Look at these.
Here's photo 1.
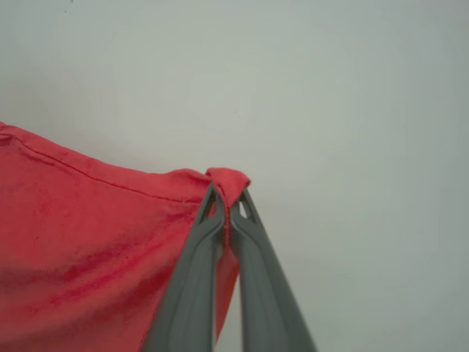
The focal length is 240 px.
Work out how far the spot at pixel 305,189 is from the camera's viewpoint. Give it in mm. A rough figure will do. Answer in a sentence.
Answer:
It's roughly 371 millimeters from the lens.
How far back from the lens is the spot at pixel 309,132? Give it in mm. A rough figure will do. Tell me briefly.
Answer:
Close to 356 millimeters.
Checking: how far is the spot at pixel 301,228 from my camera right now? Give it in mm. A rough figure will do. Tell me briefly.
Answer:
About 386 millimeters from the camera.
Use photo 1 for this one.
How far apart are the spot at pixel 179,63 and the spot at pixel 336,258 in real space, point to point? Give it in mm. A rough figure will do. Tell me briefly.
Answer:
Approximately 396 millimeters.
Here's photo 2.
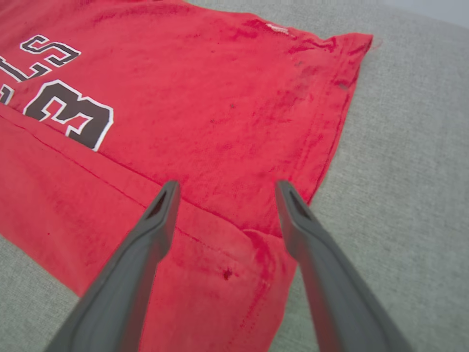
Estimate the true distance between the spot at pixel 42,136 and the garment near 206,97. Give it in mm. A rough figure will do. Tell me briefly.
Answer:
About 127 millimeters apart.
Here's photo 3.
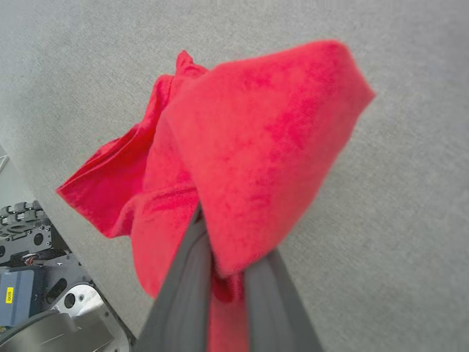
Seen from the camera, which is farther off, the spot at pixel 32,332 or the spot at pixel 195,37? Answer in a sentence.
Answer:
That would be the spot at pixel 32,332.
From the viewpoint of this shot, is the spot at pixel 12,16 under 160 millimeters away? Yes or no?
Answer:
no
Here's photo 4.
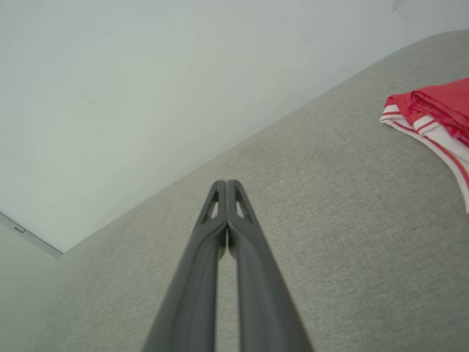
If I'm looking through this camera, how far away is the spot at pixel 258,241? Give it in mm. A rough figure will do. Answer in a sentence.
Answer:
That's 73 millimeters.
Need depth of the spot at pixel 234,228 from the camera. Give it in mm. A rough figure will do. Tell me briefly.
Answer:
Roughly 79 millimeters.
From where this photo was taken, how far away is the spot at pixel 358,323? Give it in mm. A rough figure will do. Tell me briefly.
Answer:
Roughly 162 millimeters.
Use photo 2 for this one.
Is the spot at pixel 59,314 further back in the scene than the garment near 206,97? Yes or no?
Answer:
no
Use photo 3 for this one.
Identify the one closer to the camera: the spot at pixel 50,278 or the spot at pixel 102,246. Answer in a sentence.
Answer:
It looks like the spot at pixel 102,246 is nearer.
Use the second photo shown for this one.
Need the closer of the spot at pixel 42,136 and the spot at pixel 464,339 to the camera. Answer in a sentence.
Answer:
The spot at pixel 464,339 sits closer.
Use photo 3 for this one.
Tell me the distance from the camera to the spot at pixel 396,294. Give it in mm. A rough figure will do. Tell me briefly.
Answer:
Close to 181 millimeters.
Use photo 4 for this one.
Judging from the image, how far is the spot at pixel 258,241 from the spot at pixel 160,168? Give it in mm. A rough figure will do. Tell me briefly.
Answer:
Just about 724 millimeters.
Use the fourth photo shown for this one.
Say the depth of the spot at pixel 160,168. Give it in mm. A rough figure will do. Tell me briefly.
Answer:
753 millimeters or so.
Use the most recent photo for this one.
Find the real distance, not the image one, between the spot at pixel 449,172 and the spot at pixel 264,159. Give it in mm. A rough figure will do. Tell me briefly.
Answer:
Looks like 214 millimeters.
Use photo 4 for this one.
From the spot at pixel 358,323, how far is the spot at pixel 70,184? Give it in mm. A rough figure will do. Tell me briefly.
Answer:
Estimated: 916 millimeters.
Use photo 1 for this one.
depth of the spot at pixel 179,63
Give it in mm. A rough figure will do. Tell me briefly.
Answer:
Maybe 369 millimeters.
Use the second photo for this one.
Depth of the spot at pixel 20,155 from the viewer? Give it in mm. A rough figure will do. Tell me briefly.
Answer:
Around 164 millimeters.
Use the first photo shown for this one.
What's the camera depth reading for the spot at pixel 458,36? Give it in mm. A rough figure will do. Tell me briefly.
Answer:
317 millimeters or so.
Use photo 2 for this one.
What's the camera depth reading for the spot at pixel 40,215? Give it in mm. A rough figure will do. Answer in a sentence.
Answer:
Its depth is about 150 millimeters.
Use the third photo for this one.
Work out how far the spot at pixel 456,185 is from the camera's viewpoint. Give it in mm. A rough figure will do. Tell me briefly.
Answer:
Close to 192 millimeters.
